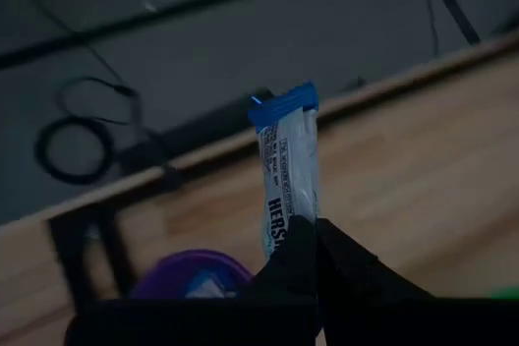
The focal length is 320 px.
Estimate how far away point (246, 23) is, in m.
1.543
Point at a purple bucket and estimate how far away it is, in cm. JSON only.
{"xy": [190, 277], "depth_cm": 39.8}
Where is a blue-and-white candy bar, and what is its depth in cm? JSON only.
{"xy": [289, 168], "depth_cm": 10.6}
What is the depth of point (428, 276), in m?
0.476
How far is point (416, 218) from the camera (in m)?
0.496
